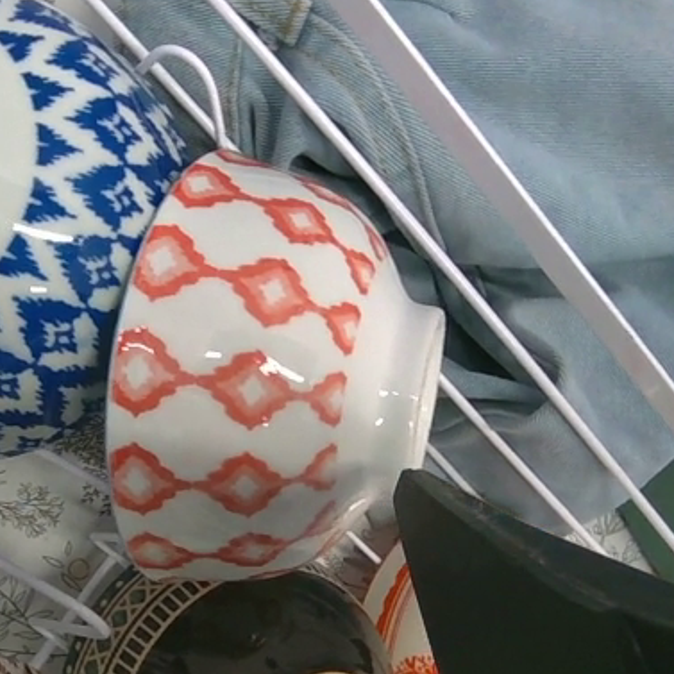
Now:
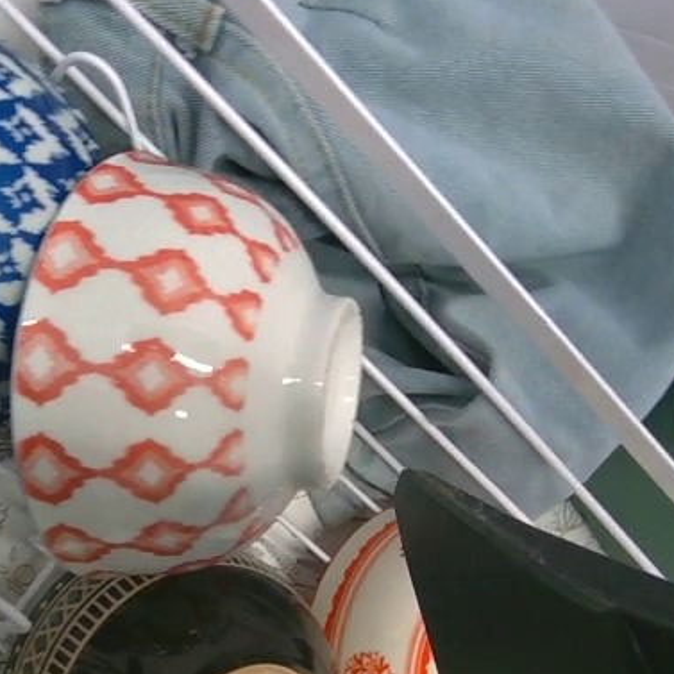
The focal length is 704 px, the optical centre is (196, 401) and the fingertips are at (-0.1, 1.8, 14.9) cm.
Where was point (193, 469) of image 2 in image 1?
[288, 483]
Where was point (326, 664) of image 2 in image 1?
[384, 668]
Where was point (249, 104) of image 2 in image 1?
[334, 101]
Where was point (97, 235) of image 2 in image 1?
[196, 241]
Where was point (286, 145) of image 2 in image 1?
[370, 145]
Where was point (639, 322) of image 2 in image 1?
out of view
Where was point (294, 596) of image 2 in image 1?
[348, 596]
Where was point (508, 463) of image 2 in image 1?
[568, 471]
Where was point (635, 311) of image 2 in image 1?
out of view
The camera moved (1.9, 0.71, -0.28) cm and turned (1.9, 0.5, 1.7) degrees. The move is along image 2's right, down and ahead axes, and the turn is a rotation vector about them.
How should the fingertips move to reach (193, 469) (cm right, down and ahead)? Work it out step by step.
Match in image 1: (288, 483)
Lens distortion: small
Without the rotation = (288, 483) rotated by (-1.9, -0.5, -1.7) degrees = (285, 504)
Disparity in x = 285 - 193 = 92 px
Pixels from centre = 285 - 196 = 89 px
Depth = (focal length × move right - pixels from centre × move ahead) / disparity = (704 × 1.9 - 89 × (-0.28)) / 92 = (1337.6 - (-24.92)) / 92 = 1362.52 / 92 = 14.8 cm
Right of the camera = (x - centre x) × depth / focal length = (193 - 196) × 14.8 / 704 = -0.1 cm
Down from the camera = (y - centre y) × depth / focal length = (469 - 401) × 14.8 / 704 = 1.4 cm
From the fingertips = (right, down, depth) - fingertips = (-0.1, 1.4, 14.8) - (-0.1, 1.8, 14.9) = (0.0, -0.4, -0.1) cm
Between the fingers? yes
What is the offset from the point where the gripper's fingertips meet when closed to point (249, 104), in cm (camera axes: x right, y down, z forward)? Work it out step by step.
Match in image 1: (334, 101)
Lens distortion: small
Without the rotation = (334, 101) rotated by (-1.9, -0.5, -1.7) degrees = (317, 125)
Disparity in x = 317 - 249 = 68 px
Pixels from centre = 317 - 196 = 121 px
Depth = (focal length × move right - pixels from centre × move ahead) / disparity = (704 × 1.9 - 121 × (-0.28)) / 68 = (1337.6 - (-33.88)) / 68 = 1371.48 / 68 = 20.2 cm
Right of the camera = (x - centre x) × depth / focal length = (249 - 196) × 20.2 / 704 = 1.5 cm
Down from the camera = (y - centre y) × depth / focal length = (104 - 401) × 20.2 / 704 = -8.5 cm
From the fingertips = (right, down, depth) - fingertips = (1.5, -8.5, 20.2) - (-0.1, 1.8, 14.9) = (1.6, -10.3, 5.3) cm
Between the fingers? no
